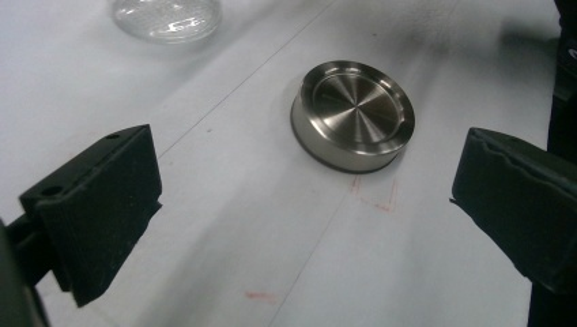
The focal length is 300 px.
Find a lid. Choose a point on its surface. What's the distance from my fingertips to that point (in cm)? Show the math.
Where the fingertips would meet: at (301, 150), depth ≈ 10.8 cm
Lid: at (354, 115), depth ≈ 17.2 cm
Ahead = object depth − fingertip depth = 17.2 − 10.8 = 6.4 cm
Right of the fingertips ≈ 3.3 cm
Down from the fingertips ≈ -2.4 cm
Total distance = √(ahead² + right² + down²) = √(6.4² + 3.3² + (-2.4)²) = 7.6 cm
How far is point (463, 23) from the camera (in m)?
0.284
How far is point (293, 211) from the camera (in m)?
0.153
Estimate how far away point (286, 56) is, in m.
0.212
